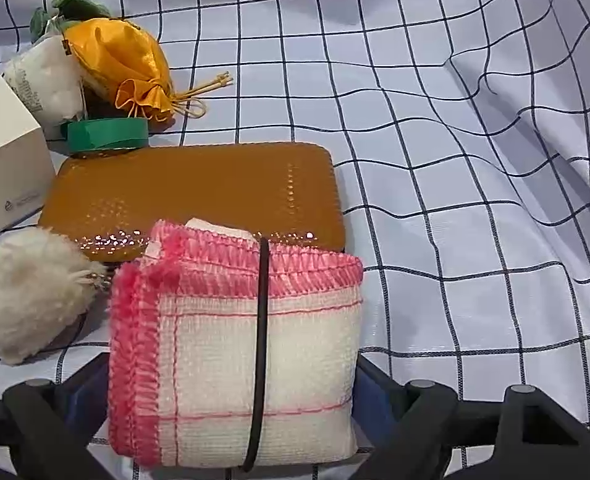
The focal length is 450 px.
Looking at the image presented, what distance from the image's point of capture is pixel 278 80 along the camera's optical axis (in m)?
0.336

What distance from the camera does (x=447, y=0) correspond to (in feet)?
1.121

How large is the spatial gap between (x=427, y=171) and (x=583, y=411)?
0.162 metres

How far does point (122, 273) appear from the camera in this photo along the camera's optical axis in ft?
0.376

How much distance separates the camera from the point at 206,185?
0.746 ft

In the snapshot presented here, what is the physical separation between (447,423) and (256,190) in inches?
6.56

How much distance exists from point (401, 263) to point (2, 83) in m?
0.259

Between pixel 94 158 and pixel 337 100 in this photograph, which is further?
pixel 337 100

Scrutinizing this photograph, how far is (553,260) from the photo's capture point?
0.704 feet

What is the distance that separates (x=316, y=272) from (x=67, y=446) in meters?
0.081

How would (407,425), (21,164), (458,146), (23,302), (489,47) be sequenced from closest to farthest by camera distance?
(407,425) → (23,302) → (21,164) → (458,146) → (489,47)

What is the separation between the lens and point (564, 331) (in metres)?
0.196

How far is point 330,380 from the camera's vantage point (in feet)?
0.397

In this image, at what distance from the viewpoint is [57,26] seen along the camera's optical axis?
10.75 inches

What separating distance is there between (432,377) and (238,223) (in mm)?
112

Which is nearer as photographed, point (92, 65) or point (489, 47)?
point (92, 65)

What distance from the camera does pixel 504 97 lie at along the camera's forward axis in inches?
10.98

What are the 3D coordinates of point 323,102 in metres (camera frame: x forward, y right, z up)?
(0.320, 0.022, 0.097)

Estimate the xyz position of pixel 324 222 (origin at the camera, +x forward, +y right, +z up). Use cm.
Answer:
(21.9, 1.4, 0.8)

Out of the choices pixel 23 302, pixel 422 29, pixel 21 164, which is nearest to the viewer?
pixel 23 302

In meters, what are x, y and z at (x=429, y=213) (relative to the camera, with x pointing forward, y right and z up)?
(0.245, 0.074, 0.014)

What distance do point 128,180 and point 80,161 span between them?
0.036m

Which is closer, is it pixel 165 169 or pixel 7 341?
pixel 7 341
